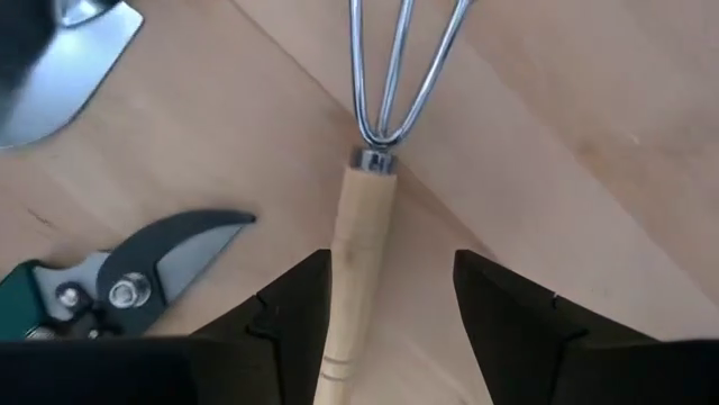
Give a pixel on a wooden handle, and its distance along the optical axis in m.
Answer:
[358, 280], 0.119 m

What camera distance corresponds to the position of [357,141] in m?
0.131

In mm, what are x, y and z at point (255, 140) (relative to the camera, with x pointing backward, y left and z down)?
(-131, 38, -24)

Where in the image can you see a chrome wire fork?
[396, 68]

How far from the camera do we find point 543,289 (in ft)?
0.252

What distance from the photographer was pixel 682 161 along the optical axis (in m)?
0.133

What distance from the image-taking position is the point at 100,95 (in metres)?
0.128

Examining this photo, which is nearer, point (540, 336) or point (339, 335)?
point (540, 336)

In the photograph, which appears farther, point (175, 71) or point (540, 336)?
point (175, 71)

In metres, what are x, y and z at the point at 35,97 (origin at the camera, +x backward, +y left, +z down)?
(-0.123, 0.112, -0.037)

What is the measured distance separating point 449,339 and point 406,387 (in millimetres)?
27

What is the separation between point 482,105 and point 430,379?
0.352 feet

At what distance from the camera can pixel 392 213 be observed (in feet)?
0.442

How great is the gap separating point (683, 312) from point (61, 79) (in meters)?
0.246

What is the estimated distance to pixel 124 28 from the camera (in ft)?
0.406

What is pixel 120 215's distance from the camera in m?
0.134

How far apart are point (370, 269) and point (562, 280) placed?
77mm

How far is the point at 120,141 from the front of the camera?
130 millimetres
